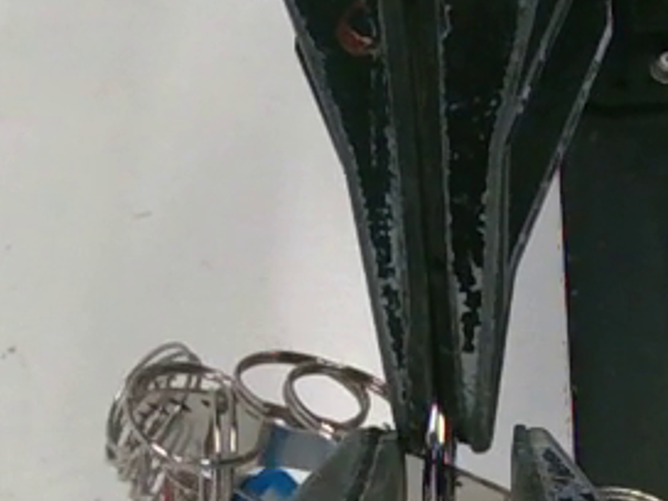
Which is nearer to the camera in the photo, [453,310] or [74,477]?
[453,310]

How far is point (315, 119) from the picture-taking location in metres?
0.450

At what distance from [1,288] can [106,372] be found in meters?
0.058

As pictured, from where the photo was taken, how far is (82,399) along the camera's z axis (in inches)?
16.15

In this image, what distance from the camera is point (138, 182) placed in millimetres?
448

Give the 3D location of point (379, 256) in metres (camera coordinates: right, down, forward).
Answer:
(0.006, 0.001, 0.135)

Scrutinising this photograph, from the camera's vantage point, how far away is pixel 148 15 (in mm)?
485

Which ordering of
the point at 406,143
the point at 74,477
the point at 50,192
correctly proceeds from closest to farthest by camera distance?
the point at 406,143, the point at 74,477, the point at 50,192

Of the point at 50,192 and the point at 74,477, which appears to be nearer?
the point at 74,477

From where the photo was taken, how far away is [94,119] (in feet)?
1.525

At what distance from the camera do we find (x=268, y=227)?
0.431m

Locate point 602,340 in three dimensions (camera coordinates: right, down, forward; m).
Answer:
(0.101, 0.034, 0.391)

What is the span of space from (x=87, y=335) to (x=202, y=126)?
0.324 ft

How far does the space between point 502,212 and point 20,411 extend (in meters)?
0.315

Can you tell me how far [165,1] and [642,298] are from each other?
0.803 ft

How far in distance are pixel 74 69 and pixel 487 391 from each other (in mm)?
372

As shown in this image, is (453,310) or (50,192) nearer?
(453,310)

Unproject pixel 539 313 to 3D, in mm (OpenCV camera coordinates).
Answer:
(78, 24, 399)

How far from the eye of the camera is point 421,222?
133 millimetres

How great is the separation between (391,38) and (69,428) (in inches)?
12.25

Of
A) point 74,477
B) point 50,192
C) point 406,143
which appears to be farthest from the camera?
point 50,192

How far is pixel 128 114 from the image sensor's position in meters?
0.463

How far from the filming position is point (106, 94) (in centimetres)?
46.9
